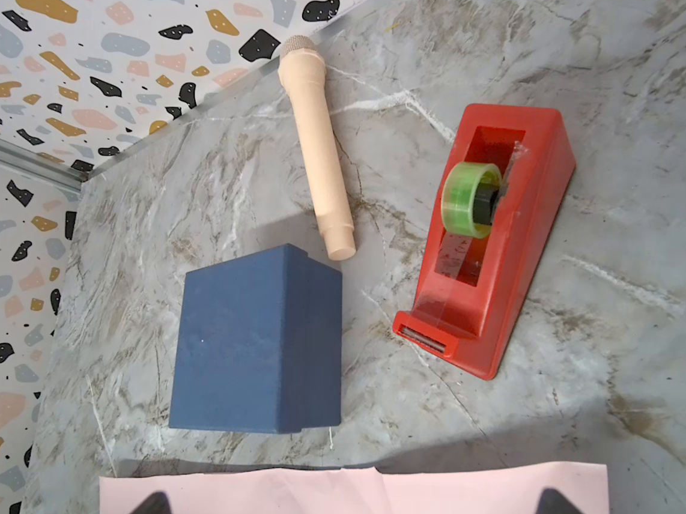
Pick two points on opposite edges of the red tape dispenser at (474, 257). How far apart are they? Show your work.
True size: about 14.3 cm
Edges: (437, 356), (532, 107)
Size in the image = sqrt((532 - 437)^2 + (356 - 107)^2) = 267 px
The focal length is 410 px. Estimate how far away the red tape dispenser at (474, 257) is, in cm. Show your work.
Distance from the camera = focal length * true size / size in the image = 410 * 14.3 / 267 = 22.0 cm
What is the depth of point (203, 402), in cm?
32.4
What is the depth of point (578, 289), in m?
0.256
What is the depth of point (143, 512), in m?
0.084
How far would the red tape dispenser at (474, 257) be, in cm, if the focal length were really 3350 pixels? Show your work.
Distance from the camera = focal length * true size / size in the image = 3350 * 14.3 / 267 = 179.4 cm
